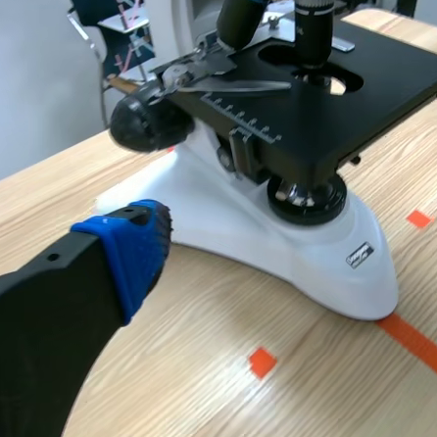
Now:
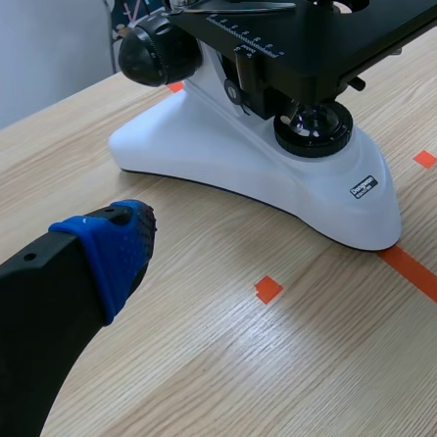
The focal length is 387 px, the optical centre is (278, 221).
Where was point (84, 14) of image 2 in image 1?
[76, 64]
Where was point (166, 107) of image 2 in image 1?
[157, 170]
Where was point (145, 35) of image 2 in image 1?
[137, 105]
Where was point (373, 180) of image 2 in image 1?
[369, 248]
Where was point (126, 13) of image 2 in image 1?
[118, 64]
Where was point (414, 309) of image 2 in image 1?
[416, 382]
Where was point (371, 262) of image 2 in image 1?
[369, 330]
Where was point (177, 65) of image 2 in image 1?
[170, 132]
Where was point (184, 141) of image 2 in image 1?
[175, 205]
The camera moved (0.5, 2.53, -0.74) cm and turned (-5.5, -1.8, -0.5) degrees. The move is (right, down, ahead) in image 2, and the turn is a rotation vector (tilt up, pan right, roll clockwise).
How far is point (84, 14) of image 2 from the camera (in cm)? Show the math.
Same point in image 1: (76, 64)
Lens distortion: small
With the camera's turn undone = (76, 64) rotated by (5.5, 1.8, 0.5) degrees = (84, 20)
Parallax in y = 20 - 14 = 6 px, too small to triangulate
Estimated depth ≈ 128.3 cm
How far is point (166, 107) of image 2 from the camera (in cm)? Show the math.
Same point in image 1: (157, 170)
Lens distortion: small
With the camera's turn undone = (157, 170) rotated by (5.5, 1.8, 0.5) degrees = (169, 131)
Parallax in y = 131 - 107 = 24 px
Pixels from centre = 131 - 221 = -90 px
Depth = (focal length * move down - pixels from centre * move ahead) / parallax = (387 * 2.53 - (-90) * (-0.74)) / 24 = (979.11 - 66.6) / 24 = 912.51 / 24 = 38.0 cm
